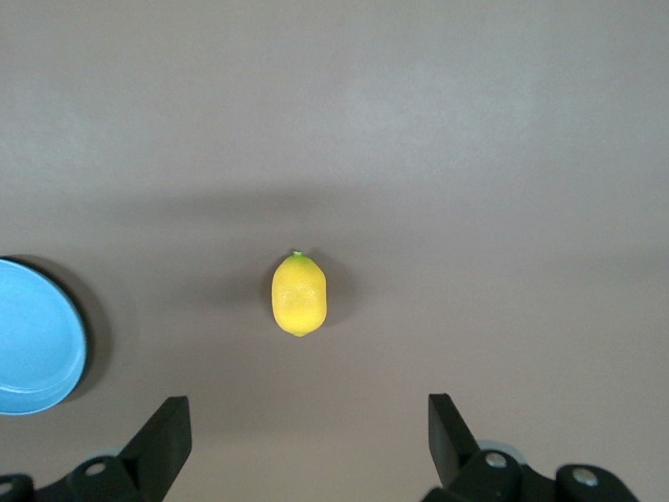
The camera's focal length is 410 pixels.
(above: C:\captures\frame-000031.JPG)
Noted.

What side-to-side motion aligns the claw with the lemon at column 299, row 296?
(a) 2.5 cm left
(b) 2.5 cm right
a

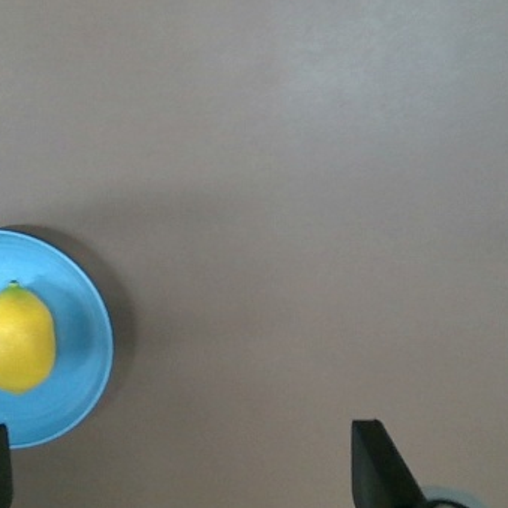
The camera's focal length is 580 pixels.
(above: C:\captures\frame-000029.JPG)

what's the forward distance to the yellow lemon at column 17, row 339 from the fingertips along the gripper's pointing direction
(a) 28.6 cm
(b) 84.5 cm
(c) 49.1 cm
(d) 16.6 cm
a

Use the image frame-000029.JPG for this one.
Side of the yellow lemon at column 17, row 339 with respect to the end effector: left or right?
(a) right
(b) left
b

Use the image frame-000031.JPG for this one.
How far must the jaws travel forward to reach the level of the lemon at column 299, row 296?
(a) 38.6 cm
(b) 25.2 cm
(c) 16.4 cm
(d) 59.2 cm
b

